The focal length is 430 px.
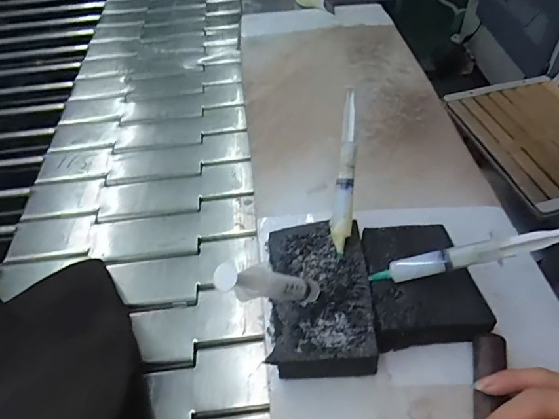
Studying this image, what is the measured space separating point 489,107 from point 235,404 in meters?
0.873

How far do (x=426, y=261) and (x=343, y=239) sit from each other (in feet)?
0.226

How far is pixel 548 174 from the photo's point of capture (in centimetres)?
83.0

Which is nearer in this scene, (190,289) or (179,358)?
(179,358)

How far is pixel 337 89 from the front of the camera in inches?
22.57

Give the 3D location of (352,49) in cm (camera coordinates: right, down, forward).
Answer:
(10.5, -23.1, 61.8)

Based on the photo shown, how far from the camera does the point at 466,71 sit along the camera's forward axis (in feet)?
6.154

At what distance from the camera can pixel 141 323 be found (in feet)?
1.419

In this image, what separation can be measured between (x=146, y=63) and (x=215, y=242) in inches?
17.58

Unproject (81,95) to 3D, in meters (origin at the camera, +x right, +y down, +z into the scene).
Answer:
(-0.326, -0.188, 0.722)

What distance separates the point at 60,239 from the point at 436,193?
431 mm

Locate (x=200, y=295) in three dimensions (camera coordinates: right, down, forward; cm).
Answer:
(-8.1, 8.9, 45.0)

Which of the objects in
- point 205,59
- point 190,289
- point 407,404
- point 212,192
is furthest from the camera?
point 205,59

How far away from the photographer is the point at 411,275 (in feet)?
1.106

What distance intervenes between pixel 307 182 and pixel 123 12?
686mm

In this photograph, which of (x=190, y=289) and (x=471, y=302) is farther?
(x=190, y=289)

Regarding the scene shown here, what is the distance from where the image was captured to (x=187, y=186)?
22.00 inches

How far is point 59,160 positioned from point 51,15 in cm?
54.3

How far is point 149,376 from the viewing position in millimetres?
400

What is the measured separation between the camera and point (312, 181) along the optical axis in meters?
0.467

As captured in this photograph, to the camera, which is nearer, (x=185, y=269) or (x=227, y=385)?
(x=227, y=385)

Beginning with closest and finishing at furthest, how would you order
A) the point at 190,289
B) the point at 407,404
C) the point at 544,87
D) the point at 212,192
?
1. the point at 407,404
2. the point at 190,289
3. the point at 212,192
4. the point at 544,87

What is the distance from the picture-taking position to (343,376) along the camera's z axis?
329mm
